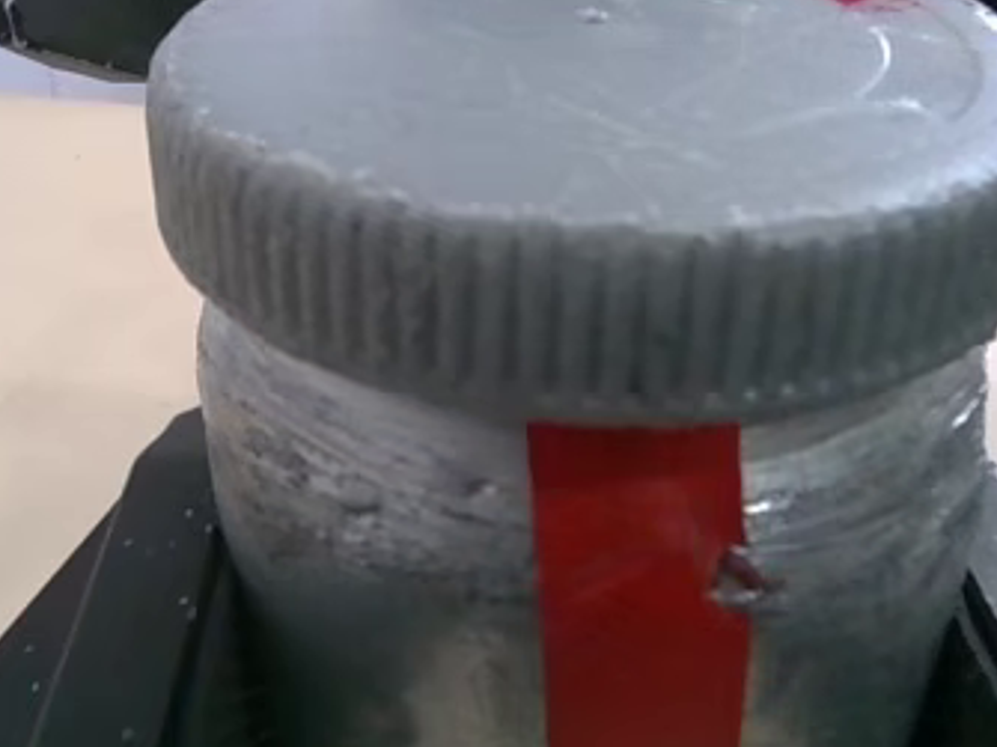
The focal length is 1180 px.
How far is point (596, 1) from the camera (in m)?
0.07
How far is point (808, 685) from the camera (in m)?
0.06
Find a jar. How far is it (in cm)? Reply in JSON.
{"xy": [519, 391], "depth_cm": 5.4}
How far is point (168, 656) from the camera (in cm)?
6.2
